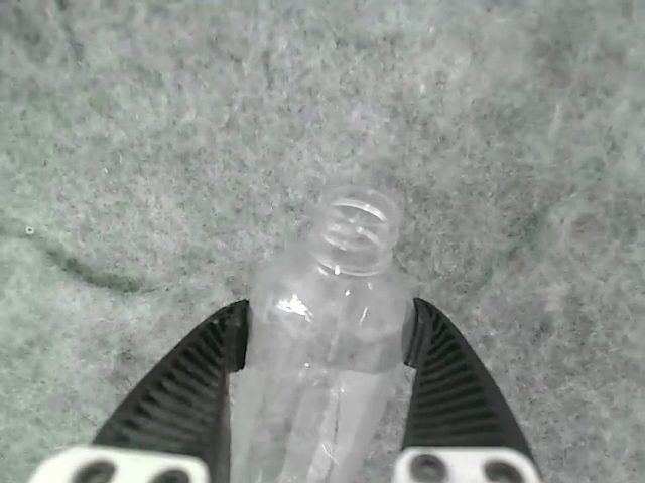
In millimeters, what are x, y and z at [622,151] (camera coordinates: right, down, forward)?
(101, -29, 153)

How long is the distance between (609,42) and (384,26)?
72 millimetres

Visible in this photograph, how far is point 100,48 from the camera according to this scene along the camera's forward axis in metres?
0.147

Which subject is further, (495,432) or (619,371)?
(619,371)

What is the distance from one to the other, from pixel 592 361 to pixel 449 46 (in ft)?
0.401

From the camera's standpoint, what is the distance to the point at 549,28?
0.146 meters

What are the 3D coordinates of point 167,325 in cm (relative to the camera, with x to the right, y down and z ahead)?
(-5.3, 3.1, 16.2)

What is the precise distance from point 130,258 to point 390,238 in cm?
9.0

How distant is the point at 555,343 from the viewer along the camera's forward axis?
165mm

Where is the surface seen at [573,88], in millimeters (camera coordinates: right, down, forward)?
(83, -49, 149)

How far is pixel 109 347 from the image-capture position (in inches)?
6.43

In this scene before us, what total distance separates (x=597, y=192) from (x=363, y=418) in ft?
0.357

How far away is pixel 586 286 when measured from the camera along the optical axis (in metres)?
0.161

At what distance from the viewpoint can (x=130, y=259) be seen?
16.0 cm

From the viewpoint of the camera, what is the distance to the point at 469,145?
6.02 inches

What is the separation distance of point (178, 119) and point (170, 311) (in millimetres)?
66

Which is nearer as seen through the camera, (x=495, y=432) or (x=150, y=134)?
(x=495, y=432)

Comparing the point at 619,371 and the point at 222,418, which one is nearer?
the point at 222,418

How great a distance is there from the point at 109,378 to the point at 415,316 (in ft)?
0.372

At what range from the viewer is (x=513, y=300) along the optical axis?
162 millimetres

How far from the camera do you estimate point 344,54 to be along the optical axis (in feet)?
0.485
